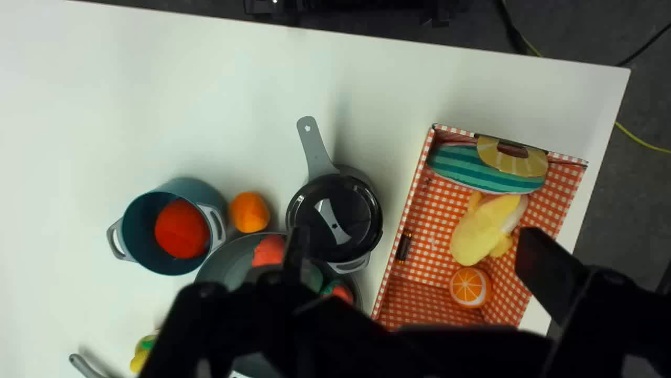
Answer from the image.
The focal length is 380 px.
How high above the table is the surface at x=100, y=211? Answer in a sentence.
Its height is 0 mm.
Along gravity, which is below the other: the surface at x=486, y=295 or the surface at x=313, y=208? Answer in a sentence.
The surface at x=486, y=295 is lower.
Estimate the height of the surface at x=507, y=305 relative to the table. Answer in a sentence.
It's 81 mm up.
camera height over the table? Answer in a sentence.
It's 516 mm up.
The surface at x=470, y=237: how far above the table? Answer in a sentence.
It's 50 mm up.
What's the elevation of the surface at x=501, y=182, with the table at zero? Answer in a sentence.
Its height is 107 mm.
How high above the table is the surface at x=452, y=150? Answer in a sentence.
Its height is 68 mm.
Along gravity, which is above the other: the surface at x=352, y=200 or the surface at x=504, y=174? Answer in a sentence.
It's the surface at x=504, y=174.
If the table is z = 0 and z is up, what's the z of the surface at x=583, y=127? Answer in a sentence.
Its height is 0 mm.
